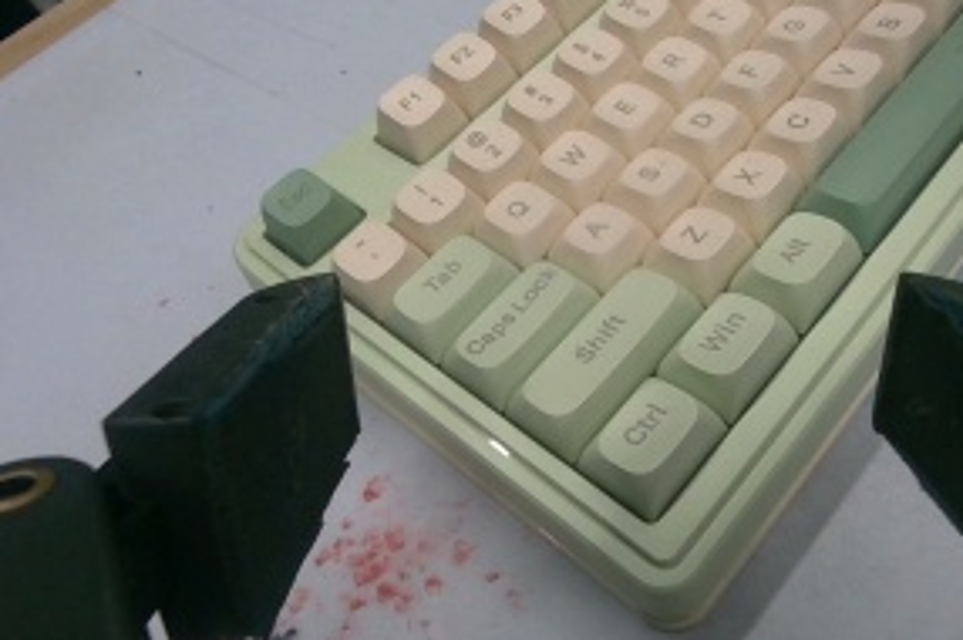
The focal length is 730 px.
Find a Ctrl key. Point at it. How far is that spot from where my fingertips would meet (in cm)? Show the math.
Where the fingertips would meet: pixel (612, 336), depth ≈ 10.8 cm
Ctrl key: pixel (654, 442), depth ≈ 12.7 cm
Forward = object depth − fingertip depth = 12.7 − 10.8 = 1.9 cm
Right of the fingertips ≈ 0.8 cm
Down from the fingertips ≈ 1.8 cm
Total distance = √(forward² + right² + down²) = √(1.9² + 0.8² + 1.8²) = 2.7 cm
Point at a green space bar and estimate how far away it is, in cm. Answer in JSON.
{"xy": [863, 190], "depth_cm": 14.6}
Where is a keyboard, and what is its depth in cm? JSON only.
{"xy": [621, 217], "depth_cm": 15.5}
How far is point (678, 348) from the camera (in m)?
0.136
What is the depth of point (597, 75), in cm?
17.8
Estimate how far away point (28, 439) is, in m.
0.202
